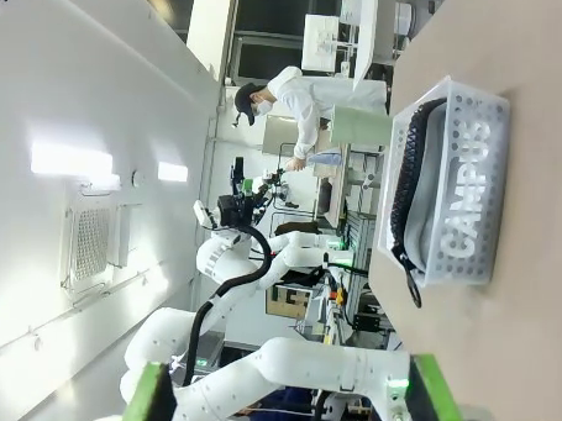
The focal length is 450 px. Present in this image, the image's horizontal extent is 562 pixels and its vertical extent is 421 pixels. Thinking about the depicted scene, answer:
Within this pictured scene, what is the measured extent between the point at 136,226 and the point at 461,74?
145.85 inches

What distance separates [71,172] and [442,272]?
2.852 meters

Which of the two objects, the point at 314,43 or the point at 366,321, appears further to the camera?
the point at 314,43

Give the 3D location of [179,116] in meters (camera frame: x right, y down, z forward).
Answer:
(-1.122, -1.053, 4.819)

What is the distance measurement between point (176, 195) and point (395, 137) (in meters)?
4.456

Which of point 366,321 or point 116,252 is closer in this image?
point 366,321

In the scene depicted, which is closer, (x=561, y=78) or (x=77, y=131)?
(x=561, y=78)

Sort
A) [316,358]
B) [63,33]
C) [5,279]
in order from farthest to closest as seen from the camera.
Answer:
[63,33] → [5,279] → [316,358]

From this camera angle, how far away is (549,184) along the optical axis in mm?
329

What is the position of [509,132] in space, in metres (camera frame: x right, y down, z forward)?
(0.237, -0.082, 0.417)

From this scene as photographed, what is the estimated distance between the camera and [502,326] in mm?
383

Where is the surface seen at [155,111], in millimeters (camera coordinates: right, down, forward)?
(-1207, -960, 4117)

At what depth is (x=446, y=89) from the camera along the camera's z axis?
0.441m

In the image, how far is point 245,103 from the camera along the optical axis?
256.1 cm

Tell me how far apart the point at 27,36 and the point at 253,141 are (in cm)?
367.5

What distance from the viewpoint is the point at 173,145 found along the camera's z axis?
4.725 meters

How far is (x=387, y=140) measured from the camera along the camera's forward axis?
3.199ft

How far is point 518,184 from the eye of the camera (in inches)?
15.31

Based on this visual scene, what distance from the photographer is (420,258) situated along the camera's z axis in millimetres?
448

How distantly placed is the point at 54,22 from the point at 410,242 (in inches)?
105.53

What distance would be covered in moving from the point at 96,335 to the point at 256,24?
4.532 meters

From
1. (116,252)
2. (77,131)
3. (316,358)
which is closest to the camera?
(316,358)

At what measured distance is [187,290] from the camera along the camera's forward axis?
539.8 centimetres
